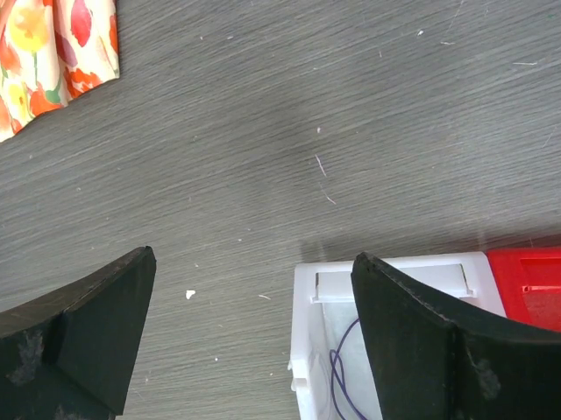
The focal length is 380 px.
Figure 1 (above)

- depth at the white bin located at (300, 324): 23.7 cm
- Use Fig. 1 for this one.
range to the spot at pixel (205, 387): 33.4 cm
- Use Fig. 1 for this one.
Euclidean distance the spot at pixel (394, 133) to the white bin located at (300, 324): 14.2 cm
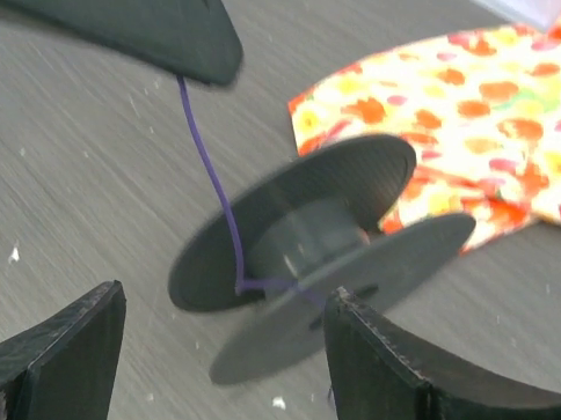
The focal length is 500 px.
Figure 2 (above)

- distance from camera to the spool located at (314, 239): 31.8 cm
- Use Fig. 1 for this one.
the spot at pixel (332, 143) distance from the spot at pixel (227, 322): 16.9 cm
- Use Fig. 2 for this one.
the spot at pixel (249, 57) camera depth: 59.2 cm
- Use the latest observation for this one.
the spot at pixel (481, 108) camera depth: 53.0 cm
